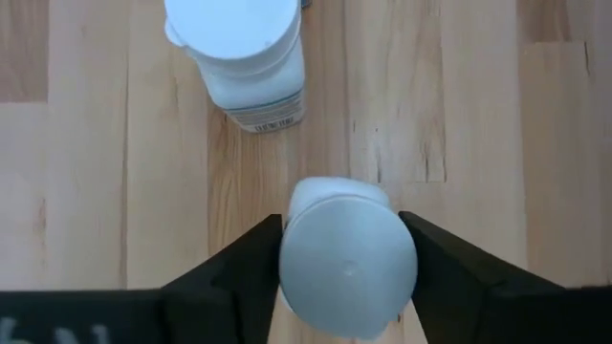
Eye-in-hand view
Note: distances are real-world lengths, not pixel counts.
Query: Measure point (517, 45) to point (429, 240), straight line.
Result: 16.4 cm.
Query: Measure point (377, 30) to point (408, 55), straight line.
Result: 2.4 cm.
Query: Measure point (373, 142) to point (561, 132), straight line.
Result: 11.0 cm.
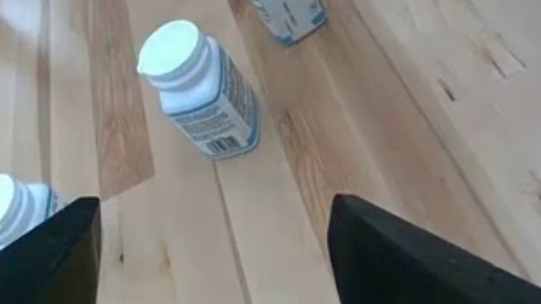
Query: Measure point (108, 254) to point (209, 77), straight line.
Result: 14.0 cm.
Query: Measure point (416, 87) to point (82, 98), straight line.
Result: 27.0 cm.
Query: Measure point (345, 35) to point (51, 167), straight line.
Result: 24.6 cm.
